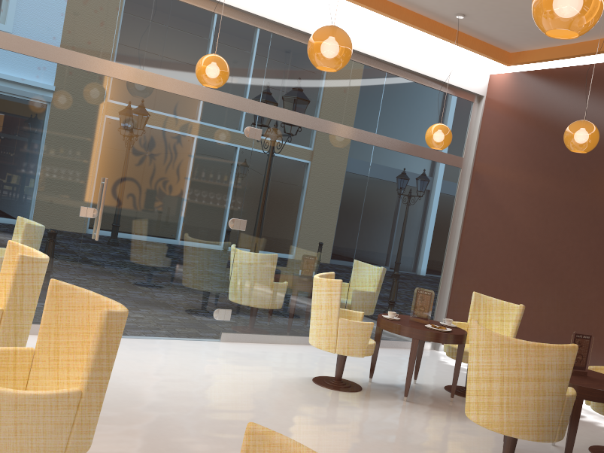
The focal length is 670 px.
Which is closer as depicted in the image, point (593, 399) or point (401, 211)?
point (593, 399)

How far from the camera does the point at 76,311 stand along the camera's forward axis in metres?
3.26

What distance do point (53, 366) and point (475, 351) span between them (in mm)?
2693

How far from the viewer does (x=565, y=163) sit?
306 inches

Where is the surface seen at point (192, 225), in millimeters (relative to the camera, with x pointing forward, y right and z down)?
(6974, -1137, -11)

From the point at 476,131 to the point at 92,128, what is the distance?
5096 mm

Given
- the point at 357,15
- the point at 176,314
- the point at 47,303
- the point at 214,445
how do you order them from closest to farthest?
1. the point at 47,303
2. the point at 214,445
3. the point at 176,314
4. the point at 357,15

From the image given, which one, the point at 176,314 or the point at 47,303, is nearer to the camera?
the point at 47,303

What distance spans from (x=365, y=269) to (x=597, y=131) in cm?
335

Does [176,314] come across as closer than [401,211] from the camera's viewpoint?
Yes

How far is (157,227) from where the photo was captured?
677cm

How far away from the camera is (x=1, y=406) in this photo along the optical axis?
2582mm

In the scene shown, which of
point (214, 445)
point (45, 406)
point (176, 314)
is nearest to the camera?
point (45, 406)

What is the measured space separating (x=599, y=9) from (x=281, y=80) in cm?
484

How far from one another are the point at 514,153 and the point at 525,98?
0.71 m

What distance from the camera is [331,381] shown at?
626 cm

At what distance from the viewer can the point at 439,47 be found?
27.4 ft

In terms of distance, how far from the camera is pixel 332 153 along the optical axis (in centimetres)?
782

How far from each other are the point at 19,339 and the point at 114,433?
2.75 feet

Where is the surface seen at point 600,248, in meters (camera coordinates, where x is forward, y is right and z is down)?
(7.23, 3.26, 0.24)

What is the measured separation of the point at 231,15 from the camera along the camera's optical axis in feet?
22.8

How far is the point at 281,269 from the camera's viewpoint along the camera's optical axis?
25.0 feet

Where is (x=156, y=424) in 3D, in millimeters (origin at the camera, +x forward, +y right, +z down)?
(4425, -963, 1311)
